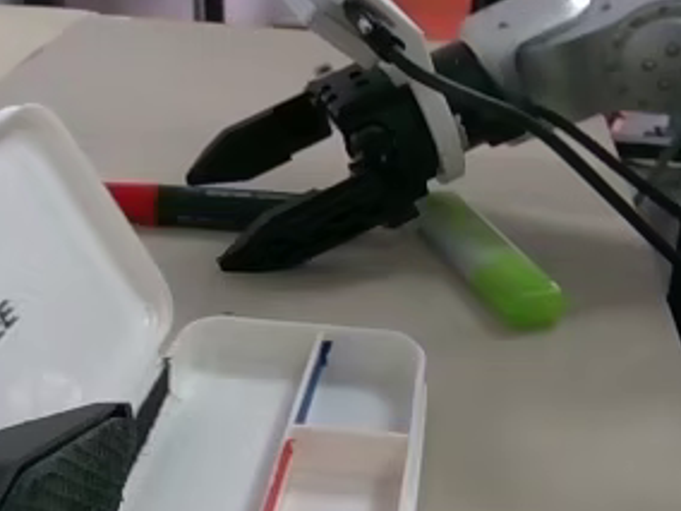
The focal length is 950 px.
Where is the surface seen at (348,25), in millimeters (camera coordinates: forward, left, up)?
(379, -4, 87)

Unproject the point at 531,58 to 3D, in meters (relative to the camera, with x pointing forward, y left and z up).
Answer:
(0.408, -0.080, 0.082)

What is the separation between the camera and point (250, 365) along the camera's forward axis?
323 mm

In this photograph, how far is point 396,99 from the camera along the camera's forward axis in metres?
0.396

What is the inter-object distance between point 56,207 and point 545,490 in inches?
6.60

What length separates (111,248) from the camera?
0.302 metres

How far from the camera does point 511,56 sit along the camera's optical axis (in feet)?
1.357

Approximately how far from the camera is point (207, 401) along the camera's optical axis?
0.304 meters

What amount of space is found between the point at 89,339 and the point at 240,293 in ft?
0.374

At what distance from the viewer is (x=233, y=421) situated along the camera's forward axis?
294mm

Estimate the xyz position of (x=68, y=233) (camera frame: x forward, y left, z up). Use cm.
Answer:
(28.9, 8.1, 0.6)

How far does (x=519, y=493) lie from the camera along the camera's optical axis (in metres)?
0.271

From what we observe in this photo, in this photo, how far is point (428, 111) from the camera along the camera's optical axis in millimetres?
393

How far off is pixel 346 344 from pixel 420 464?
0.190 feet

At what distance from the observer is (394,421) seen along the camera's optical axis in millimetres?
299

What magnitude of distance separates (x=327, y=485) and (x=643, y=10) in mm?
236

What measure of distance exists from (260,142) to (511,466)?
222 millimetres

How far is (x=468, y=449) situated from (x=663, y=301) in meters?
0.138
